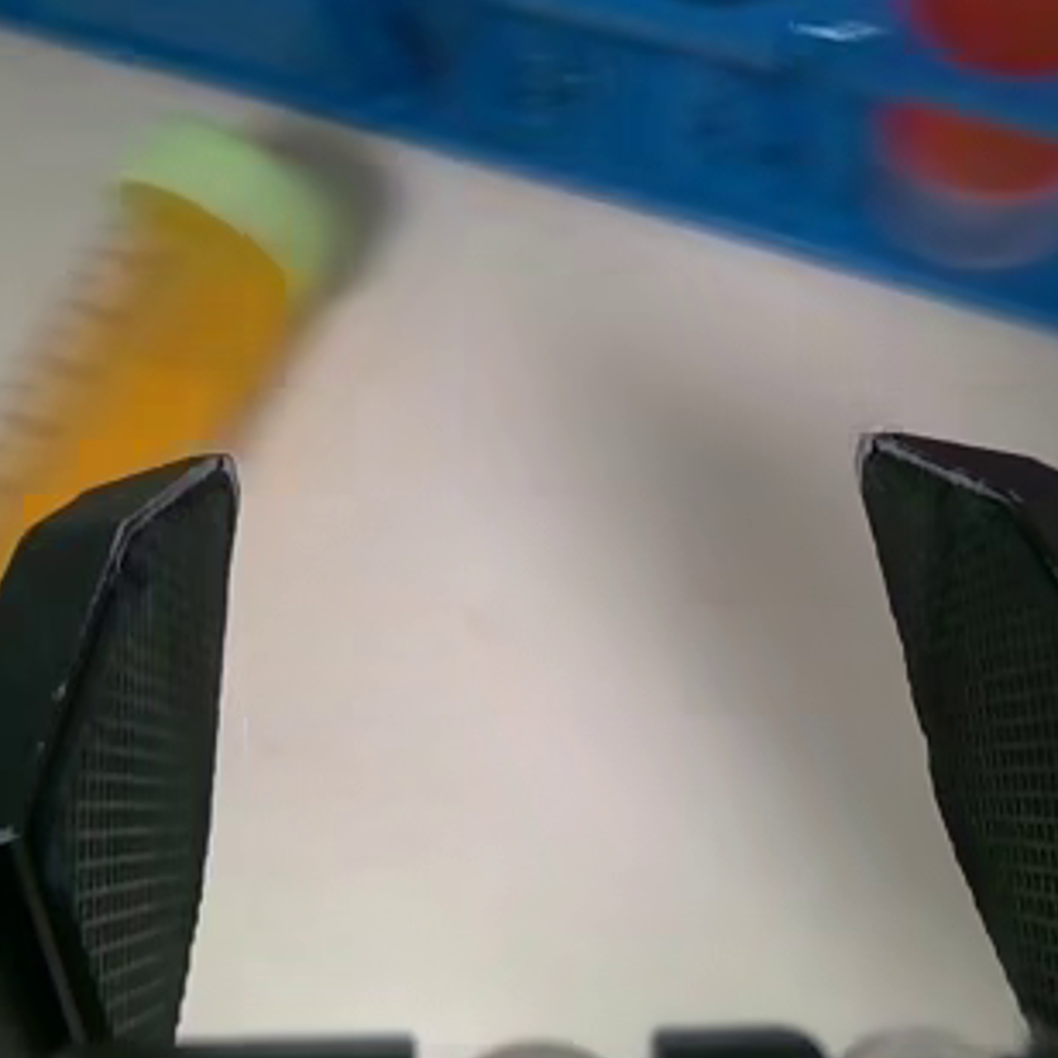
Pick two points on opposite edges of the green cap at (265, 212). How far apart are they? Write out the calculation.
Actual size: about 3.4 cm
Edges: (151, 138), (342, 262)
Size in the image = sqrt((342 - 151)^2 + (262 - 138)^2) = 228 px
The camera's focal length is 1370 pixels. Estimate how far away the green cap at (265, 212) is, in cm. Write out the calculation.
Depth = focal length * actual size / size in the image = 1370 * 3.4 / 228 = 20.4 cm
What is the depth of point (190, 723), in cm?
8.7
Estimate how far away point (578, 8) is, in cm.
17.3
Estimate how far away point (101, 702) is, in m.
0.072
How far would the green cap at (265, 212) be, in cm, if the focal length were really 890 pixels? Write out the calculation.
Depth = focal length * actual size / size in the image = 890 * 3.4 / 228 = 13.3 cm
